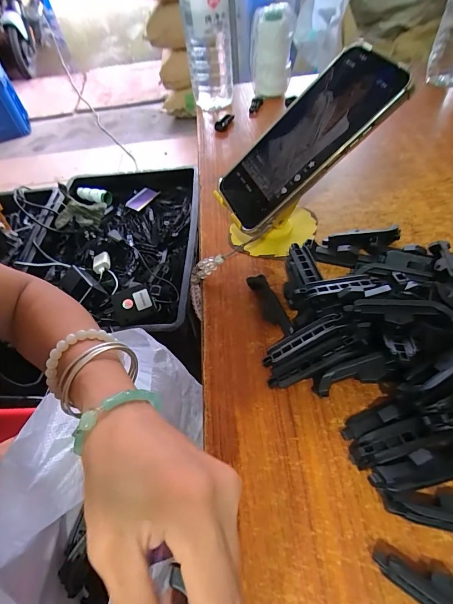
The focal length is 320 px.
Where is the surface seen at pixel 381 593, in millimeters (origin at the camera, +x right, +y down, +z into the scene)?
(84, 157, 175)

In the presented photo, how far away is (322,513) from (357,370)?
0.094 metres

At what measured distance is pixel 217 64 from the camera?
0.516m

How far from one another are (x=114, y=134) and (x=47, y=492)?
79.83 inches

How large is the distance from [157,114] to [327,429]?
2.159m

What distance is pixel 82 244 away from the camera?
88.3 cm

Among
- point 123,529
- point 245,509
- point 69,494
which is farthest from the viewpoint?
point 69,494

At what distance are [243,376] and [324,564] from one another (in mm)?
124

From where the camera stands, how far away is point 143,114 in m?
2.036

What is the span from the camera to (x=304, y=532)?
0.194 metres

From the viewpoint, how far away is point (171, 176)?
1009 millimetres

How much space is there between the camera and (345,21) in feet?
2.308

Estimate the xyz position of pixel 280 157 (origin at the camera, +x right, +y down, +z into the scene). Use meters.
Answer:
(0.048, -0.128, 0.289)

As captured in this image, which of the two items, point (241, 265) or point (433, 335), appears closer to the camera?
point (433, 335)

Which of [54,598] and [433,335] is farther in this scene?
[54,598]

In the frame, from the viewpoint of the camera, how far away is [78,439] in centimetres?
17.8

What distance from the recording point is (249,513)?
7.95 inches

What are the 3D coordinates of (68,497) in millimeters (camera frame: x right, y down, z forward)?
(-173, 213, 353)

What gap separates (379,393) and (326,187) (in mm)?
259

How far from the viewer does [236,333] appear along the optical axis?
28.2cm

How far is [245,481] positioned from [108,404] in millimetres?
104

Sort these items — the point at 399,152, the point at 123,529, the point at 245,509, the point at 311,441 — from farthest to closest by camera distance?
the point at 399,152 > the point at 311,441 > the point at 245,509 > the point at 123,529

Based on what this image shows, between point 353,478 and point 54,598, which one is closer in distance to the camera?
point 353,478
